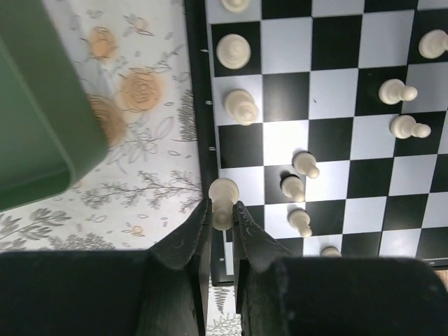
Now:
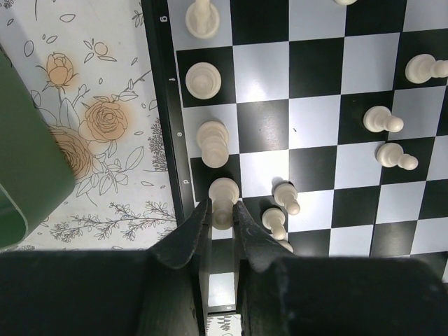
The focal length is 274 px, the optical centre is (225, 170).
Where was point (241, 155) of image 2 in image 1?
[264, 124]
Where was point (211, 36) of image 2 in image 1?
[242, 10]
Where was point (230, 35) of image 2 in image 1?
[259, 10]
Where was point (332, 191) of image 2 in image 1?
[348, 162]
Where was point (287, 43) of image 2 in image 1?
[310, 18]
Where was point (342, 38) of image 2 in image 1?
[361, 15]
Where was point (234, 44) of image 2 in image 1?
[262, 18]
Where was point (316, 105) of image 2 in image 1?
[335, 78]
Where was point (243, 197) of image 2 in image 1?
[265, 165]
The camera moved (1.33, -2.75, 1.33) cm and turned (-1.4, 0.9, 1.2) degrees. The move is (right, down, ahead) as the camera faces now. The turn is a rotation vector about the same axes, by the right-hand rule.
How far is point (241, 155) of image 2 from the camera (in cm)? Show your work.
Same point in image 1: (264, 124)
Lens distortion: small
Without the rotation = (264, 124) rotated by (1.4, -0.9, -1.2) degrees = (259, 116)
Disparity in y = 116 − 155 = -39 px
Pixels from centre = 116 − 170 = -54 px
Depth = (focal length × move down − pixels from centre × move ahead) ÷ disparity = (274 × (-2.75) − (-54) × 1.33) ÷ (-39) = (-753.5 − (-71.82)) ÷ (-39) = -681.68 ÷ (-39) = 17.5 cm
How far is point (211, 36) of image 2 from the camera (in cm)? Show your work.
Same point in image 1: (242, 10)
Lens distortion: small
Without the rotation = (242, 10) rotated by (1.4, -0.9, -1.2) degrees = (234, 1)
Disparity in y = 1 − 36 = -35 px
Pixels from centre = 1 − 170 = -169 px
Depth = (focal length × move down − pixels from centre × move ahead) ÷ disparity = (274 × (-2.75) − (-169) × 1.33) ÷ (-35) = (-753.5 − (-224.77)) ÷ (-35) = -528.73 ÷ (-35) = 15.1 cm
